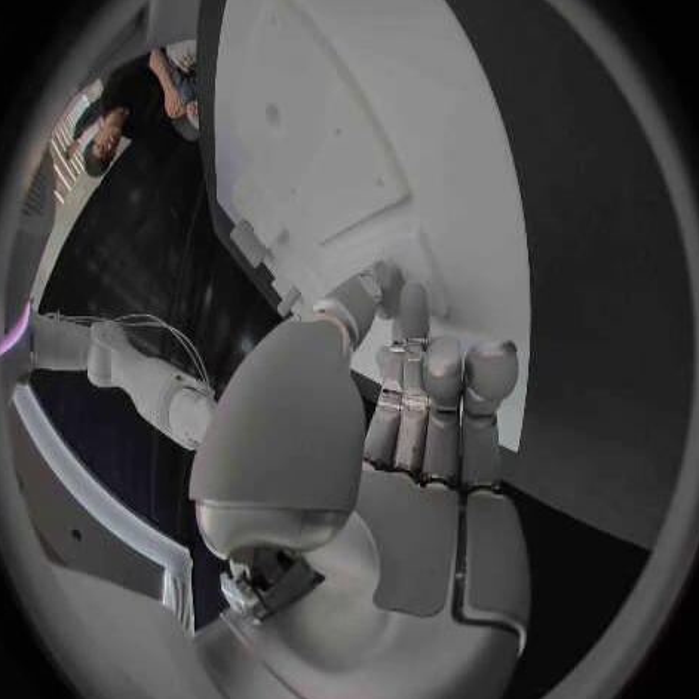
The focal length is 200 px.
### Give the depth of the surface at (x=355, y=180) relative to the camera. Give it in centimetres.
9.7 cm

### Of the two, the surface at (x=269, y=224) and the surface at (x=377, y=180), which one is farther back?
The surface at (x=269, y=224)

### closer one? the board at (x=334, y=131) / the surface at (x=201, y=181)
The board at (x=334, y=131)

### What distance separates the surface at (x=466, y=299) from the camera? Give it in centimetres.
10.7 cm

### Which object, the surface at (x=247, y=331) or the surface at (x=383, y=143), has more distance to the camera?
The surface at (x=247, y=331)

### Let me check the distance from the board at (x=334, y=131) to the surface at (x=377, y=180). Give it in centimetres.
3.2 cm

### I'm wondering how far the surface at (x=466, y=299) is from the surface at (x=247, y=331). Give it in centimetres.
138.7 cm

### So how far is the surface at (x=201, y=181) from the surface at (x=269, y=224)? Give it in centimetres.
130.9 cm

